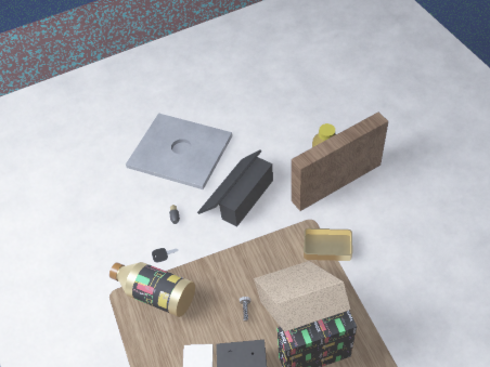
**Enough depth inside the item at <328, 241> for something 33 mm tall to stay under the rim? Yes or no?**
No.

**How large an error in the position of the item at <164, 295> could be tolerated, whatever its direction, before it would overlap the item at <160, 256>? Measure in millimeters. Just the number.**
32

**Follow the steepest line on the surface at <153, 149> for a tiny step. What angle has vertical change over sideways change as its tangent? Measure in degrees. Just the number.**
0

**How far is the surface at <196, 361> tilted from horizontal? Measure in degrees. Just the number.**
0

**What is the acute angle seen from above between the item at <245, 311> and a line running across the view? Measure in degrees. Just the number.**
88

